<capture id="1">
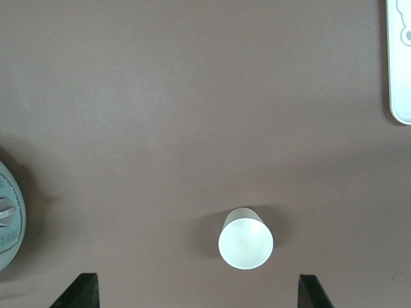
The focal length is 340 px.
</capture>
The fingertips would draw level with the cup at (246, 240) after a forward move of 0.301 meters.
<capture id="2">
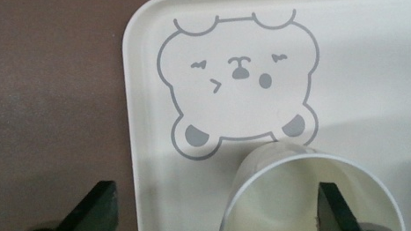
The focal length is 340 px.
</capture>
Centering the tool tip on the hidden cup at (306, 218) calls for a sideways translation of 0.054 meters right.
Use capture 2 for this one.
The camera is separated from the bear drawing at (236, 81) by 0.218 meters.
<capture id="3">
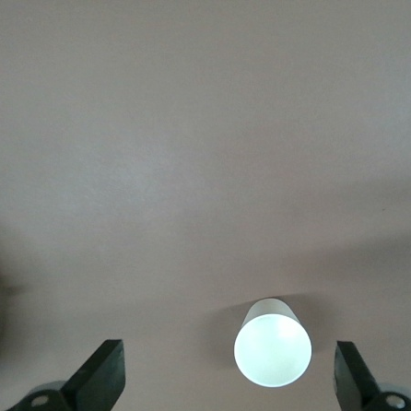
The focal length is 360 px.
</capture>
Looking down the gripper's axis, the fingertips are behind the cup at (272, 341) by 0.178 meters.
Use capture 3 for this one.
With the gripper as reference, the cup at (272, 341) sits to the right.
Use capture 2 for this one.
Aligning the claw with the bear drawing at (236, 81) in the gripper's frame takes 0.009 meters right and 0.051 meters up.
